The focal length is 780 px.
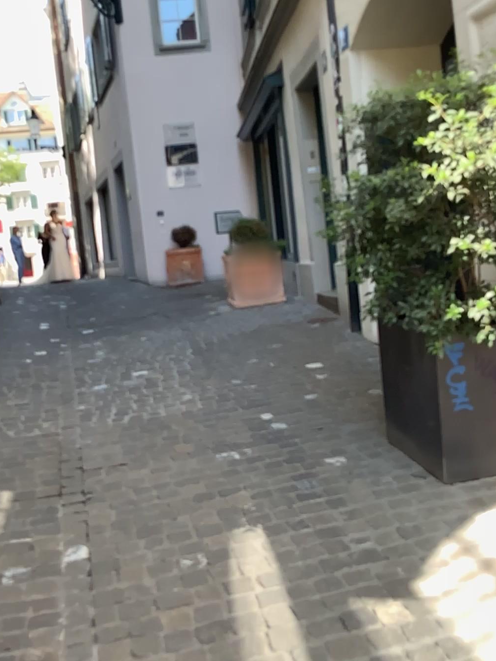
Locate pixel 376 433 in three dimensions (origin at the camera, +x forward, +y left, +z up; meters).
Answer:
(3.82, -0.62, -0.50)

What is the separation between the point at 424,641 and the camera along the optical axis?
2147mm

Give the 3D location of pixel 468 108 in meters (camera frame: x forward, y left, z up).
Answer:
(3.13, -0.89, 0.90)

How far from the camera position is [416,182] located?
292cm

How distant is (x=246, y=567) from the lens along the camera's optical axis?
265 cm

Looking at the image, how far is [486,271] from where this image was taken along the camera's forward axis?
2931 millimetres

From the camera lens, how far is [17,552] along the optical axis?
2.89 meters

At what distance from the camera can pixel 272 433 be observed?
4.00 metres

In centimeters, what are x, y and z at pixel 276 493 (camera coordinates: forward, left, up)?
(324, -12, -67)

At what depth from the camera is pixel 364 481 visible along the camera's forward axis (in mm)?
3242

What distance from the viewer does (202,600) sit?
248cm

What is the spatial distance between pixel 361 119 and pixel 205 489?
174 cm

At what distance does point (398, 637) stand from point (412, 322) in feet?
4.51

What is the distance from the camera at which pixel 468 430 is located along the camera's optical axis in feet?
10.3
